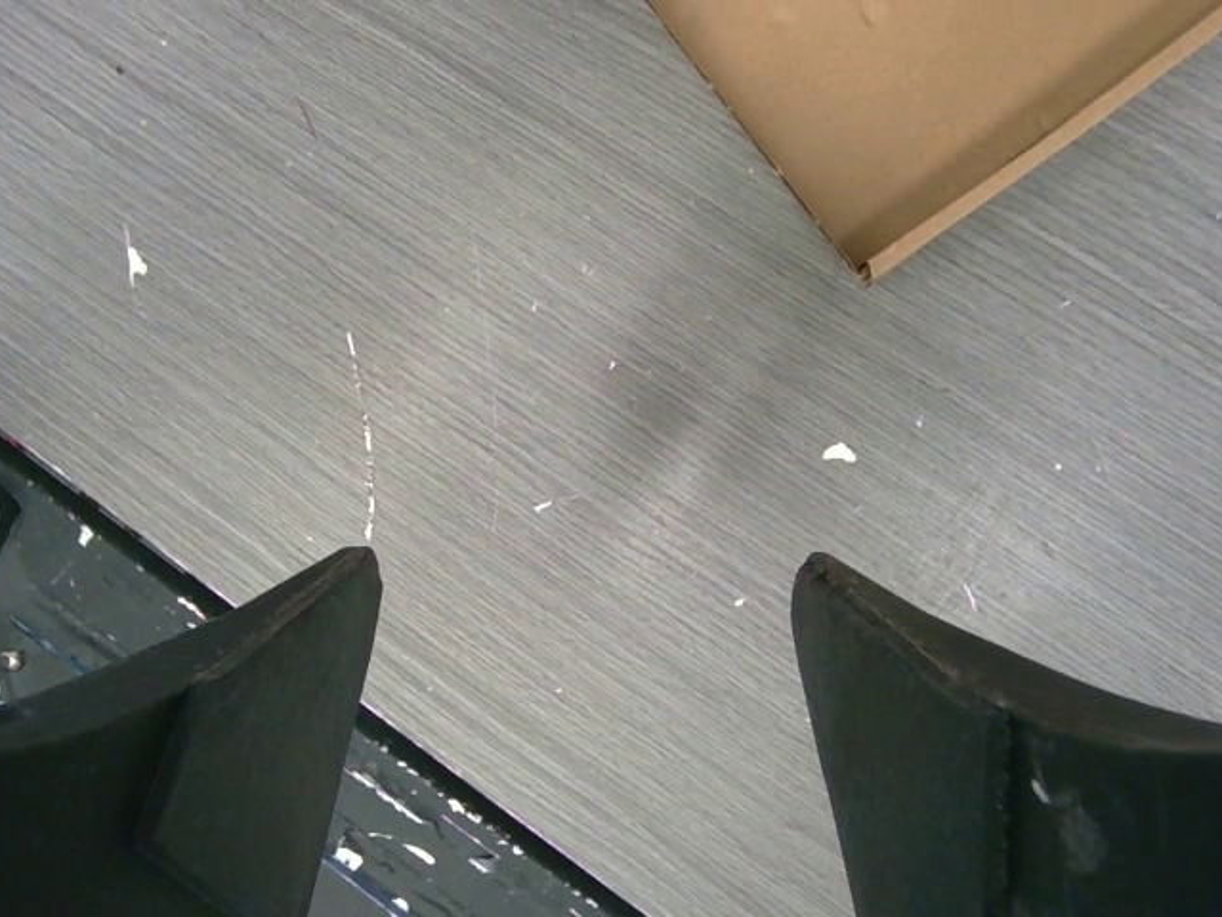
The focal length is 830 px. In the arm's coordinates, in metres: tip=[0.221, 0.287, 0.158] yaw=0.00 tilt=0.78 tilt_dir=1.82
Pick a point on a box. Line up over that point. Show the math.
Box: at (905, 100)
Going straight down, the gripper lands at: (682, 471)
Offset right in the picture: about 0.069 m
Offset up in the picture: about 0.119 m
Picture right, in the arm's axes = (cos(yaw), sin(yaw)) = (cos(0.00), sin(0.00)) = (1.000, 0.000)
Picture up, in the arm's axes = (-sin(yaw), cos(yaw)) = (0.000, 1.000)
Move = offset right * picture right + offset up * picture up = 0.069 * (1.000, 0.000) + 0.119 * (0.000, 1.000) = (0.069, 0.119) m
Target = tip + move = (0.221, 0.287) + (0.069, 0.119) = (0.290, 0.406) m
Length of the move = sqrt(0.069^2 + 0.119^2) = 0.138 m
Lined up to begin with (within 0.02 m)? 0.138 >= 0.02, so no
